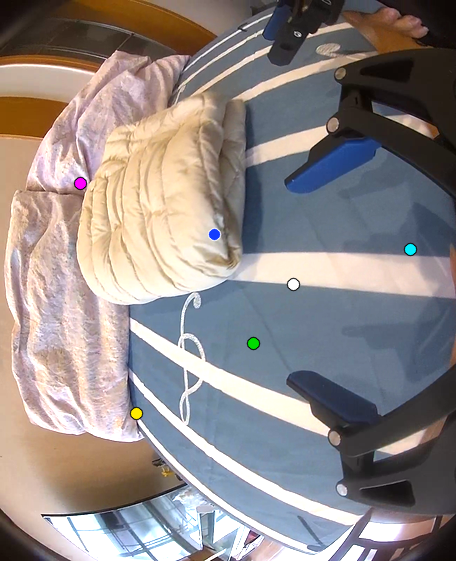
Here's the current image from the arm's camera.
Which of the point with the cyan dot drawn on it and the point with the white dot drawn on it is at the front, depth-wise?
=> The closer one is the point with the cyan dot drawn on it.
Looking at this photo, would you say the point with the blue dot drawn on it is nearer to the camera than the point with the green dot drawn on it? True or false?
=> True
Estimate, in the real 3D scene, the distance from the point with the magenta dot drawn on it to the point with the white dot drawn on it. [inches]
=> Approximately 20.7 in.
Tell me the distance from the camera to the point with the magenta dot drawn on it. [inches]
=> Approximately 15.5 in.
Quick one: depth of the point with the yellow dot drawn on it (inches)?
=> The camera is 17.4 in from the point with the yellow dot drawn on it.
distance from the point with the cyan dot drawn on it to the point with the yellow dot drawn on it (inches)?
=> Just about 24.2 in.
